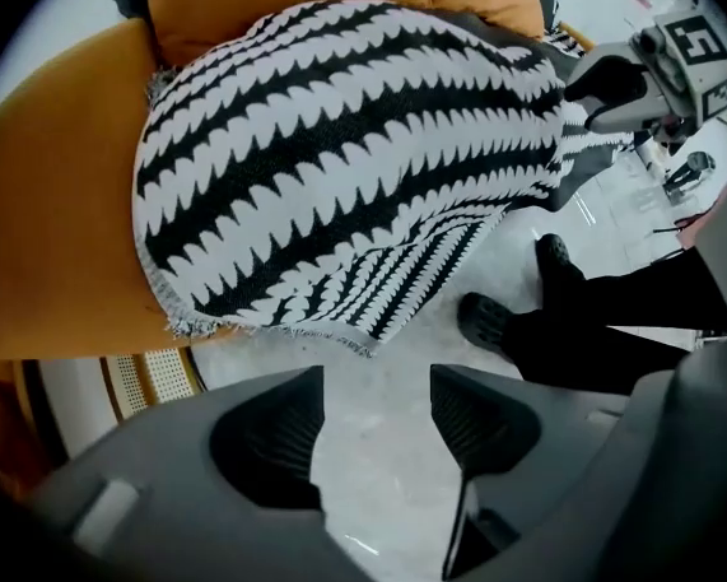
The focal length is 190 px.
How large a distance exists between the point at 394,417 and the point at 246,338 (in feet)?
1.42

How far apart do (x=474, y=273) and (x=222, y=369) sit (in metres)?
0.73

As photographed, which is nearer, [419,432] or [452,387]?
[452,387]

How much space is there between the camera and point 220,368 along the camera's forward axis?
1.493 feet

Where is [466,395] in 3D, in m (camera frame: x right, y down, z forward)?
(0.037, 0.039, 0.061)

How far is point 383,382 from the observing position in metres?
0.46

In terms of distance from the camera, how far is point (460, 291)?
46.6 cm

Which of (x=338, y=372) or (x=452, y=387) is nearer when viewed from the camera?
(x=452, y=387)

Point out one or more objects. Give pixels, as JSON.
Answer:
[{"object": "sofa", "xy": [49, 245]}]

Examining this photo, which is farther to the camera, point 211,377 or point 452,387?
point 211,377

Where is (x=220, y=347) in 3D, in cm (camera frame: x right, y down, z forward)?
(-39.0, 15.8, 46.2)

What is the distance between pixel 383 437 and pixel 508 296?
0.52 m

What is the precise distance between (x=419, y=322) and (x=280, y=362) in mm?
362

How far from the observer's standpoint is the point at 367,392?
458mm

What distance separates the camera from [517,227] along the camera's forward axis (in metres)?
0.48

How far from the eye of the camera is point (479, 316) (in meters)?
0.40

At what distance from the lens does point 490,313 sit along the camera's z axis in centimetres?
39.4

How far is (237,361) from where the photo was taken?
459mm
